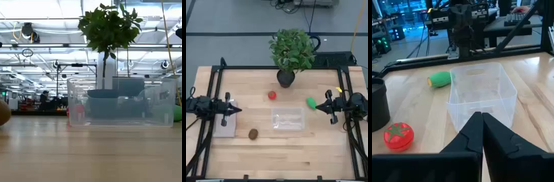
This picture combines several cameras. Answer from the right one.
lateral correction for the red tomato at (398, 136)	left
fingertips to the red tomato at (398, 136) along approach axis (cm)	15.9
